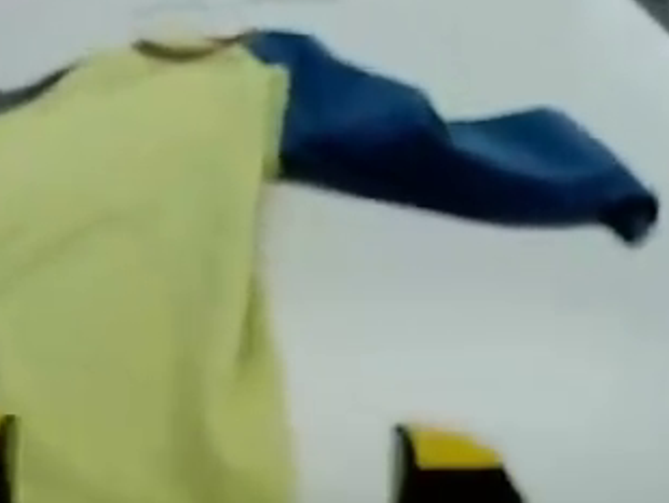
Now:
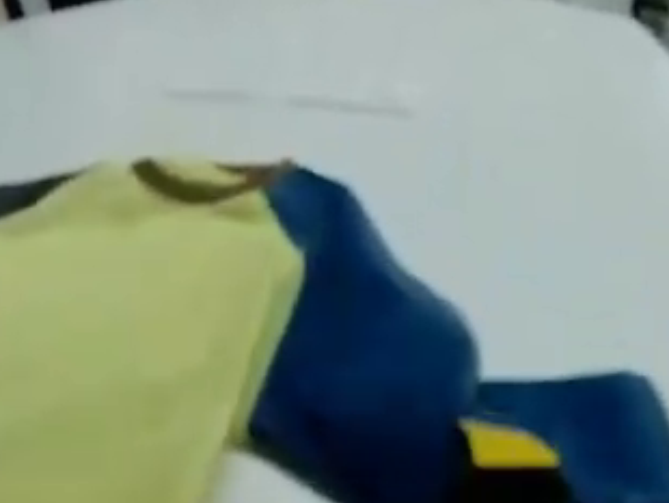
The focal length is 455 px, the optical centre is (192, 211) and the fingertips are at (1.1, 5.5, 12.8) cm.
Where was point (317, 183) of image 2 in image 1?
[283, 37]
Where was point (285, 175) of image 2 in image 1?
[256, 36]
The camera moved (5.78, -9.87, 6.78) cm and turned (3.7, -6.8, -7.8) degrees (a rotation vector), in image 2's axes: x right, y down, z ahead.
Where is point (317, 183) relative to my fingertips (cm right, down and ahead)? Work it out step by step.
Match in image 1: (283, 37)
Lens distortion: too large to triangulate
Depth ≈ 30.1 cm
Right of the camera ≈ 8.5 cm
Down from the camera ≈ -1.9 cm
Offset = (right, down, depth) − fingertips = (8.5, -1.9, 30.1) − (1.1, 5.5, 12.8) = (7.4, -7.4, 17.3) cm
Between the fingers? no
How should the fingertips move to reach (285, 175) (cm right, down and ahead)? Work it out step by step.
Match in image 1: (256, 36)
Lens distortion: too large to triangulate
Depth ≈ 31.7 cm
Right of the camera = (x − centre x) × depth ÷ focal length = (285 − 192) × 31.7 ÷ 455 = 6.5 cm
Down from the camera = (y − centre y) × depth ÷ focal length = (175 − 211) × 31.7 ÷ 455 = -2.5 cm
Offset = (right, down, depth) − fingertips = (6.5, -2.5, 31.7) − (1.1, 5.5, 12.8) = (5.4, -8.0, 18.9) cm
Between the fingers? no
